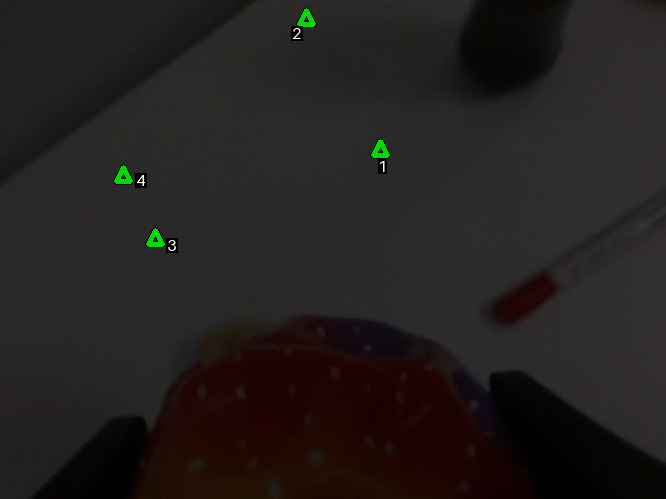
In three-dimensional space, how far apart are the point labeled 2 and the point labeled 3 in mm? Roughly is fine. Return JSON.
{"result_mm": 182}
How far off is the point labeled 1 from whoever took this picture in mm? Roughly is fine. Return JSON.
{"result_mm": 409}
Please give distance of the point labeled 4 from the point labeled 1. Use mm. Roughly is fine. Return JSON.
{"result_mm": 173}
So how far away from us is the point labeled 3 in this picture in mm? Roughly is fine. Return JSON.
{"result_mm": 414}
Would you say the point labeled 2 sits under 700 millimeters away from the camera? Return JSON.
{"result": true}
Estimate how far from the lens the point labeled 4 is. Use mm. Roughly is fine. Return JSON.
{"result_mm": 428}
